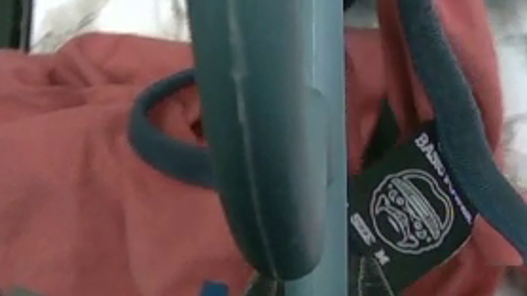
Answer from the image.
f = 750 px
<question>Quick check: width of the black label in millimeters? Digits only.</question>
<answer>35</answer>
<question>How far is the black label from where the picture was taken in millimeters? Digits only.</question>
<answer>219</answer>
